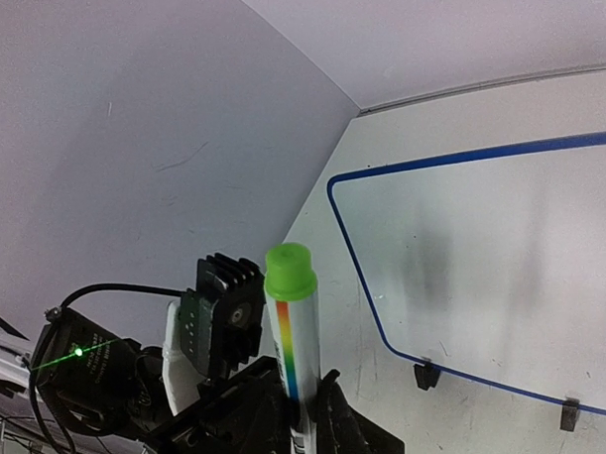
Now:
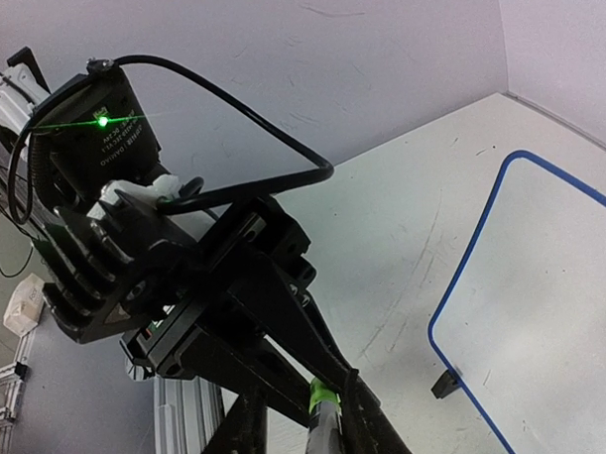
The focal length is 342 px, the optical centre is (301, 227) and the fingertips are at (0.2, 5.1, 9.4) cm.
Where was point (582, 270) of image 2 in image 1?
[425, 225]
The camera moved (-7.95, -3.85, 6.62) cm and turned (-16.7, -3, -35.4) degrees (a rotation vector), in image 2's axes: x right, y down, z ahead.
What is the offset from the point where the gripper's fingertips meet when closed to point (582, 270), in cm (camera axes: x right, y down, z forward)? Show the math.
In image 1: (425, 225)
Lens distortion: too large to triangulate
Estimated depth ≈ 17.8 cm
Right of the camera ≈ 19.3 cm
Down from the camera ≈ 2.9 cm
Offset = (right, down, depth) - fingertips = (19.3, 2.9, 17.8) - (0.2, 5.1, 9.4) = (19.1, -2.2, 8.4) cm
Would closing now pinch that exact spot? no
